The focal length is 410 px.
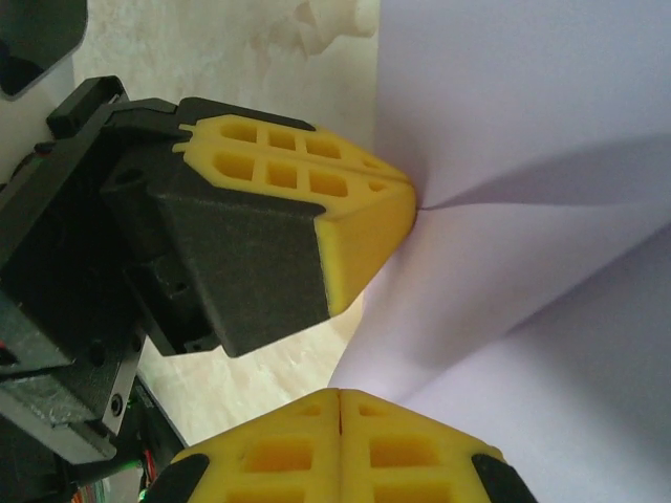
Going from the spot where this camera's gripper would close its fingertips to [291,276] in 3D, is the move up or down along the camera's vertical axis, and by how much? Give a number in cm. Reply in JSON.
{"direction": "up", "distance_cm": 3.0}

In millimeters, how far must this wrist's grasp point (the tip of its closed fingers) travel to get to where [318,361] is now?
82

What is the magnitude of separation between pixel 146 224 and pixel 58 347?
31mm

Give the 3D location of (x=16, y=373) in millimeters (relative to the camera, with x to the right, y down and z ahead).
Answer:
(-63, 23, 81)

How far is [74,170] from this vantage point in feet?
0.289

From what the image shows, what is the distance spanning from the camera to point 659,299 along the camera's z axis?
0.081 metres

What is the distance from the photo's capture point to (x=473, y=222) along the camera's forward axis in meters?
0.111

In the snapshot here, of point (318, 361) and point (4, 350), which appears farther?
point (318, 361)

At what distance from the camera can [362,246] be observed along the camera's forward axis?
0.107 meters

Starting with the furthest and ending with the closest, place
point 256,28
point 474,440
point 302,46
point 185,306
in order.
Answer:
point 256,28 > point 302,46 > point 185,306 > point 474,440

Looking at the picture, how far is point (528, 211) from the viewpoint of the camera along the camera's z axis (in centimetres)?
9.9

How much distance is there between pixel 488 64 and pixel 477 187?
0.031 meters

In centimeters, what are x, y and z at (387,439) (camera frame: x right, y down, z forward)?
(0.9, 3.2, 7.1)

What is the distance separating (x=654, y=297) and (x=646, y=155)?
2.8cm

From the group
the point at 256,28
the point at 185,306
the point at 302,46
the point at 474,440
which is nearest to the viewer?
the point at 474,440

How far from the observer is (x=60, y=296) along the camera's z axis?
78 mm

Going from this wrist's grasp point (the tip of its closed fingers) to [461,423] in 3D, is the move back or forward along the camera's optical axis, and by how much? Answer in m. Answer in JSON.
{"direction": "forward", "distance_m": 0.028}

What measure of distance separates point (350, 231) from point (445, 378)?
5.8cm

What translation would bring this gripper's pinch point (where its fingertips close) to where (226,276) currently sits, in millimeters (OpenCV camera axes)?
(-27, -30, 7)

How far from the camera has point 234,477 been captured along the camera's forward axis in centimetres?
5.9

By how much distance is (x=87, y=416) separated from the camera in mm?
91

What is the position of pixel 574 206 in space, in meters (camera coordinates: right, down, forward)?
(0.053, -0.011, 0.092)

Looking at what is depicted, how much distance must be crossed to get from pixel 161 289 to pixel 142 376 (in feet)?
1.182

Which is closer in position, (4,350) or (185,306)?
(4,350)

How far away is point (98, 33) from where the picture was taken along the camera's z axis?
1.308ft

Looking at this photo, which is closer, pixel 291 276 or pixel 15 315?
pixel 15 315
